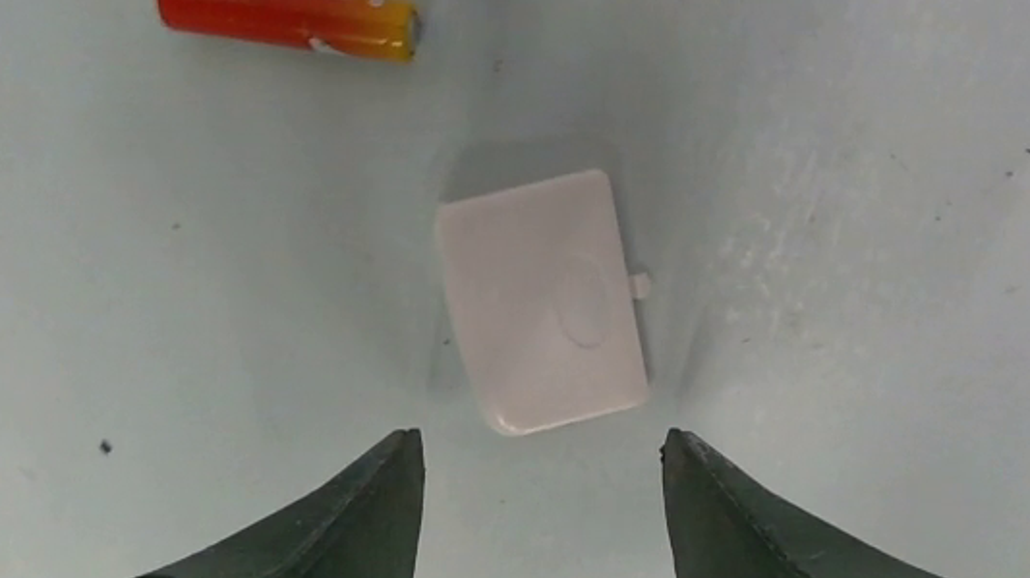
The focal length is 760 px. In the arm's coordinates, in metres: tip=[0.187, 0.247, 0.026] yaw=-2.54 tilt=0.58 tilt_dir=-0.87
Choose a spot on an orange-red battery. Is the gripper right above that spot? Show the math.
Orange-red battery: pixel (288, 14)
Spot straight below the gripper: (546, 425)
Gap right in the image: about -0.042 m
Gap up in the image: about 0.080 m
Image right, in the arm's axes = (cos(yaw), sin(yaw)) = (cos(-2.54), sin(-2.54)) = (-0.824, -0.566)
Image up, in the arm's axes = (-sin(yaw), cos(yaw)) = (0.566, -0.824)
Move = gap right * image right + gap up * image up = -0.042 * (-0.824, -0.566) + 0.080 * (0.566, -0.824) = (0.080, -0.042) m
New position = tip + move = (0.187, 0.247) + (0.080, -0.042) = (0.267, 0.205) m
Length of the move = sqrt(0.080^2 + (-0.042)^2) = 0.090 m
Lined up (within 0.02 m)? 0.090 >= 0.02, so no
